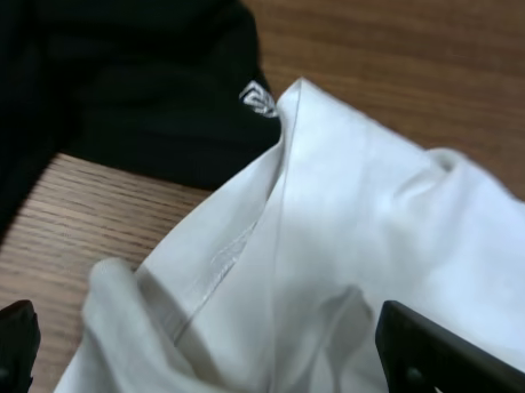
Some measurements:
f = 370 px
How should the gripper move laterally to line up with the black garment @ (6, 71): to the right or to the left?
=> Left
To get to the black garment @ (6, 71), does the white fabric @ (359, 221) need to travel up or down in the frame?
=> Up
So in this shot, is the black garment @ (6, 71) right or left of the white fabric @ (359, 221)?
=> Left
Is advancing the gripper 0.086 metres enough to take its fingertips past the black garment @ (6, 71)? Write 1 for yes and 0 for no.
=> 1
